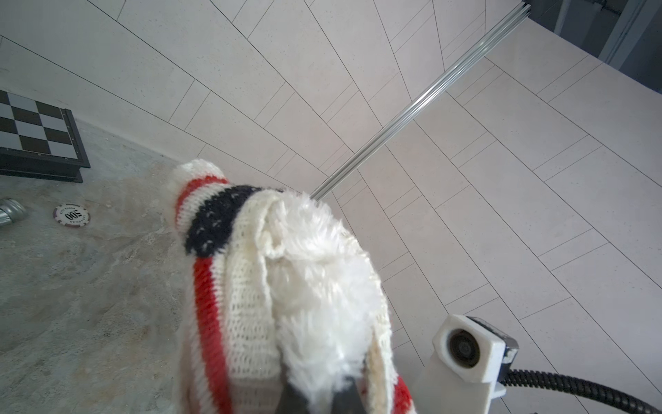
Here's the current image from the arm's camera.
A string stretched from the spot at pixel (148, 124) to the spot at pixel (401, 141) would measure 75.0 centimetres.
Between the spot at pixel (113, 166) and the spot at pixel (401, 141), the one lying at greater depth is the spot at pixel (401, 141).
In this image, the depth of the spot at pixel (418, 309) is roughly 69.5 centimetres.
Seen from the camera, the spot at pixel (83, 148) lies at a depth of 43.1 centimetres.
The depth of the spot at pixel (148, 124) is 53.4 centimetres.
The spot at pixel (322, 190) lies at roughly 96.0 centimetres from the camera.
